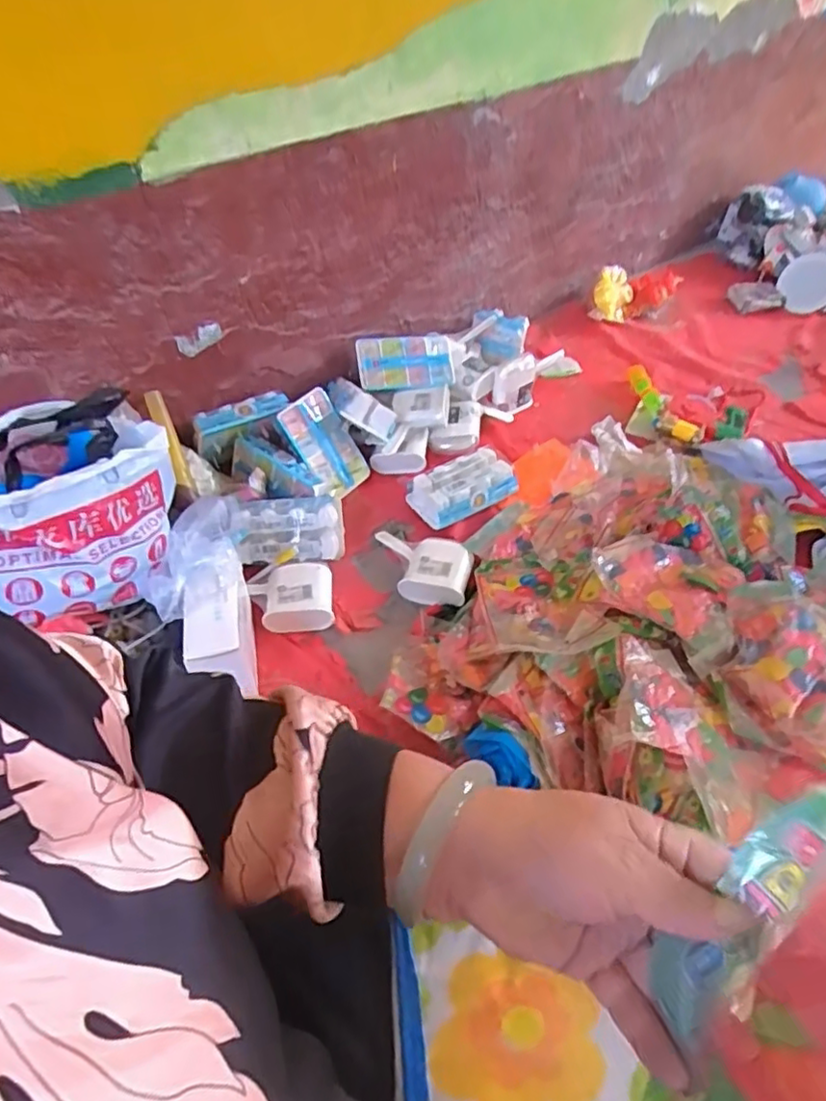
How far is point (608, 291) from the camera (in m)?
1.47
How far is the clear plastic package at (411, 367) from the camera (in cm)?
123.5
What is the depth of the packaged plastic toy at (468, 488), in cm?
112.2
